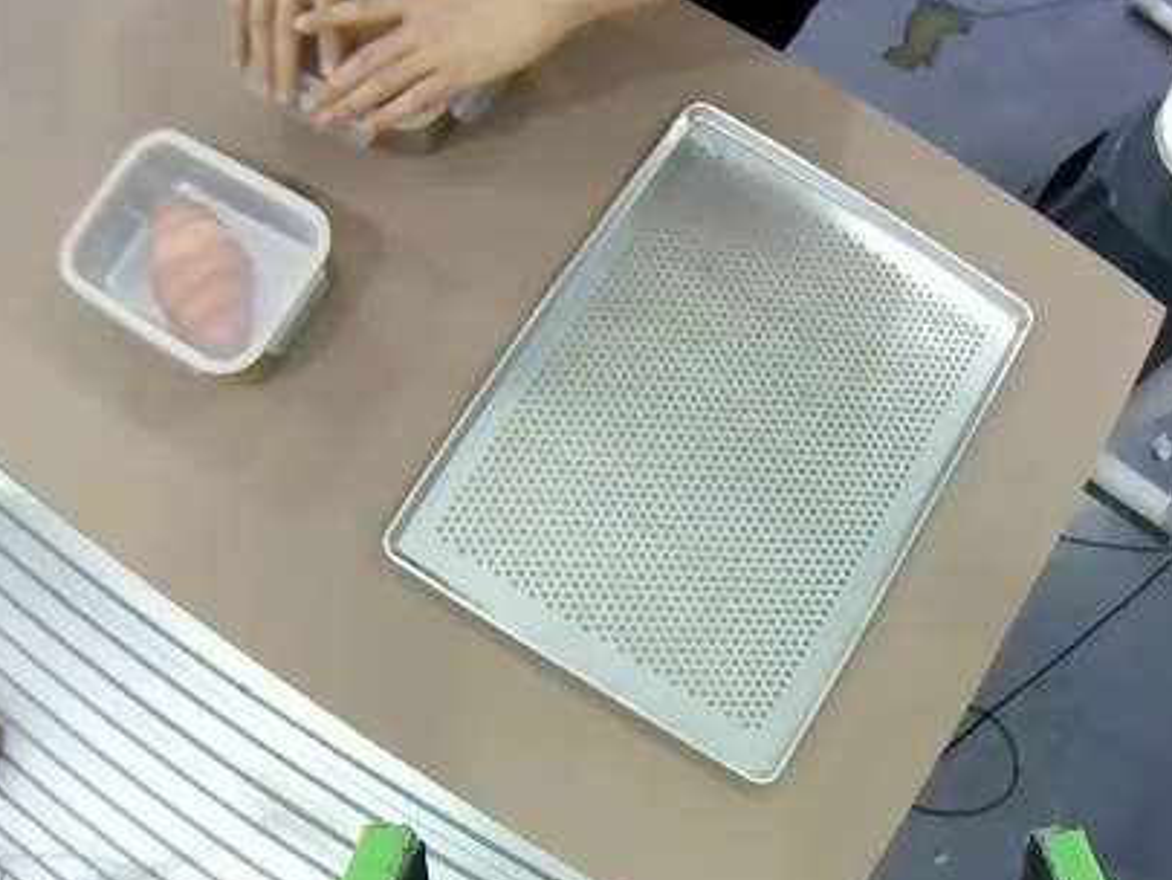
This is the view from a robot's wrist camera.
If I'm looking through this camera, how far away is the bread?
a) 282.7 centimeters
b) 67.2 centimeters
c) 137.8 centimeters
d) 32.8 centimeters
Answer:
b
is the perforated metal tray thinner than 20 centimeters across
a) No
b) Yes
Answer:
a
